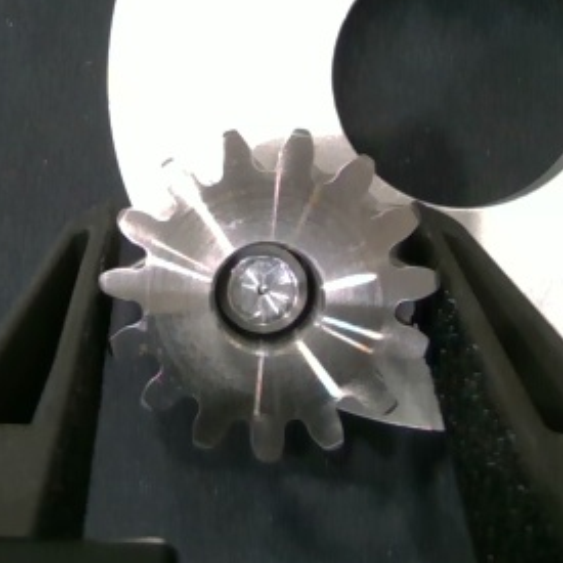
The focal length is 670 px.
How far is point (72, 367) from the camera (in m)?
0.083
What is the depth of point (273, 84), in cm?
12.8
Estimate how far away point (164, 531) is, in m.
0.147
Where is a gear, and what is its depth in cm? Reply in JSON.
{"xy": [271, 283], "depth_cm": 9.7}
